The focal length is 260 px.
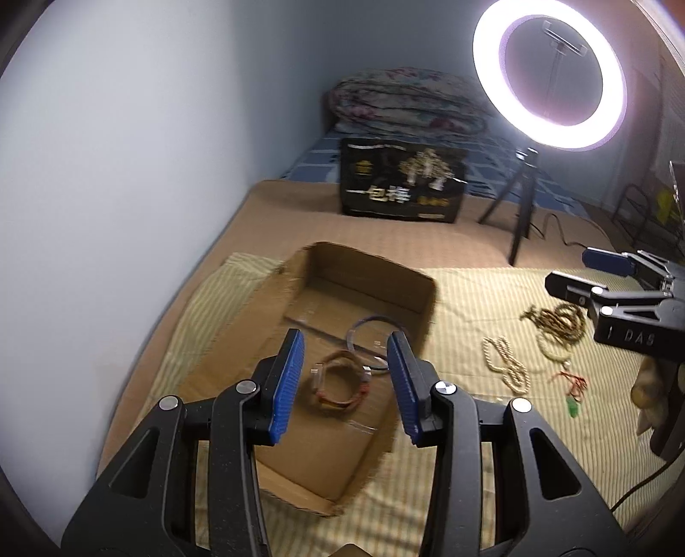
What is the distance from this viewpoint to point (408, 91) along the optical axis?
0.873 meters

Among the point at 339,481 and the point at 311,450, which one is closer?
the point at 339,481

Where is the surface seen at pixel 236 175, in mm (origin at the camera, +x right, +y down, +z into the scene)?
(-223, -199, 497)

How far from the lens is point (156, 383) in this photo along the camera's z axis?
236 mm

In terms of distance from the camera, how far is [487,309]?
31.7cm

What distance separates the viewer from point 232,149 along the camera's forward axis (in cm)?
46.3

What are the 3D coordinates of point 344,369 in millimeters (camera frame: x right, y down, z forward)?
(2, 104, 260)

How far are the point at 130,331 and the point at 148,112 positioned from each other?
0.979ft

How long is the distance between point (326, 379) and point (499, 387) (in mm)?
194

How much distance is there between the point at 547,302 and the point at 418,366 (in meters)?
0.367

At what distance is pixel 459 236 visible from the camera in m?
0.449

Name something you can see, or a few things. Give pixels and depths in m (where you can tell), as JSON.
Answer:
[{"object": "lit ring light", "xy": [550, 77]}, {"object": "rolled floral quilt", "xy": [407, 103], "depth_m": 0.918}, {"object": "yellow striped cloth", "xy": [492, 309], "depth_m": 0.318}, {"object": "pale bangle", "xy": [552, 349]}, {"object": "red cord", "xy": [575, 381]}, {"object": "thin bluish bangle", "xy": [373, 343]}]

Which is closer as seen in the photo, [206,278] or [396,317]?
[396,317]

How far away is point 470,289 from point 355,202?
25.7cm

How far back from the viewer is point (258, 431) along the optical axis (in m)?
0.063

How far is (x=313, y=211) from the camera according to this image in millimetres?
507

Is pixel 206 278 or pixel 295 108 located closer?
pixel 206 278

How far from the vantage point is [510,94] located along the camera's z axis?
26.8cm
